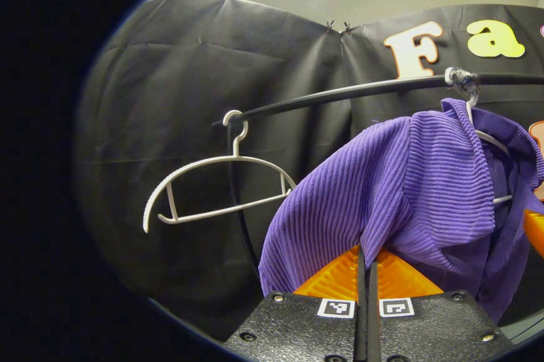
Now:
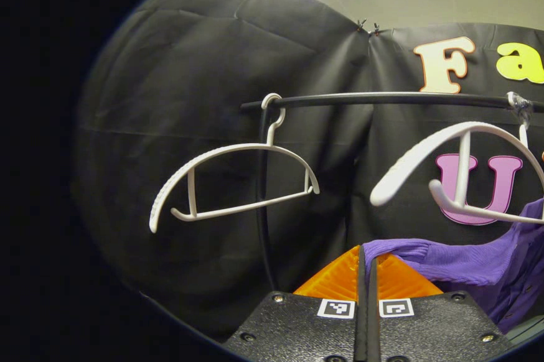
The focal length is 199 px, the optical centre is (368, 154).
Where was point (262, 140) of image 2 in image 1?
[231, 152]
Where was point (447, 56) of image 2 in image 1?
[416, 44]
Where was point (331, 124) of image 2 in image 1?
[310, 127]
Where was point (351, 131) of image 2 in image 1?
[332, 131]
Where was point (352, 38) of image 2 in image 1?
[322, 40]
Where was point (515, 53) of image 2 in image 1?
[486, 30]
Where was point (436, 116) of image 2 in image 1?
[413, 104]
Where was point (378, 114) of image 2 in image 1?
[357, 111]
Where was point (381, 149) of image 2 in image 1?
hidden
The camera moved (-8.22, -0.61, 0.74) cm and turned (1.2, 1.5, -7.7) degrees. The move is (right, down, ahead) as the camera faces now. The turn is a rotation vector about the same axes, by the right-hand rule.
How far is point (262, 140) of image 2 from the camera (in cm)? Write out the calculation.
In image 1: (231, 152)
Lens distortion: too large to triangulate
Depth ≈ 27.2 cm
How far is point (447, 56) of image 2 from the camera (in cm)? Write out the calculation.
In image 1: (416, 44)
Lens distortion: too large to triangulate
Depth ≈ 70.1 cm
